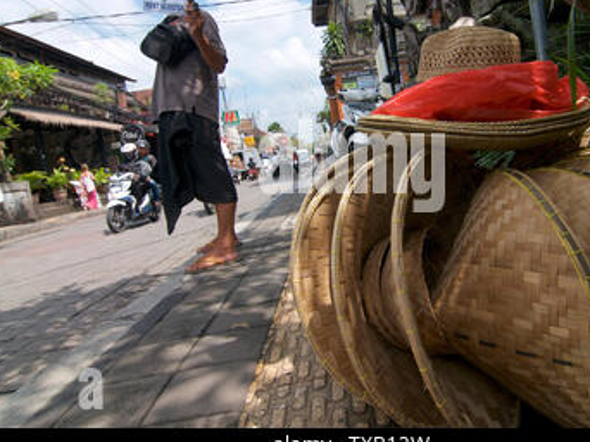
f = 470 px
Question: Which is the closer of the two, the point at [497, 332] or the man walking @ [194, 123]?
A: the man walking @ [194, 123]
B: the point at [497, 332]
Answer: B

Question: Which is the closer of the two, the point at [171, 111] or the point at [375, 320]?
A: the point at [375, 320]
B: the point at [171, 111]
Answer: A

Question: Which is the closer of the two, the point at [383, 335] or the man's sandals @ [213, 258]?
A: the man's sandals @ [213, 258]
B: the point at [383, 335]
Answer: B

